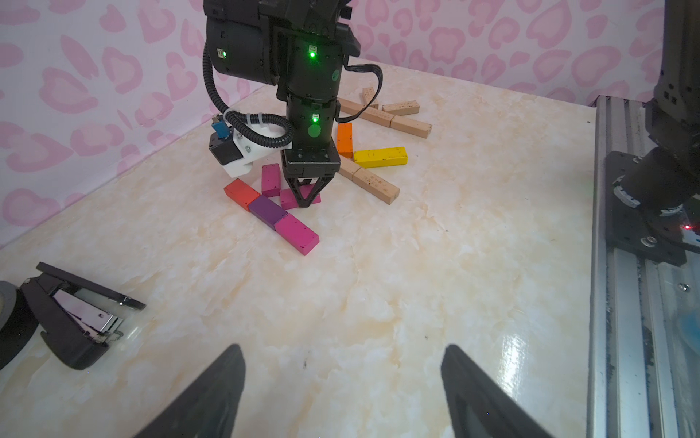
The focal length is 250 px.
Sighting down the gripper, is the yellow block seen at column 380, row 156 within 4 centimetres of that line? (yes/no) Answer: No
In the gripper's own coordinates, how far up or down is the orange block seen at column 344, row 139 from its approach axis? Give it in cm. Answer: Up by 0.3 centimetres
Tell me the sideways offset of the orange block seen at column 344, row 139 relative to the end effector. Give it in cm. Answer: Right by 0.4 centimetres
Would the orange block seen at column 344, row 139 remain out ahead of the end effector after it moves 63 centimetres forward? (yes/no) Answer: No
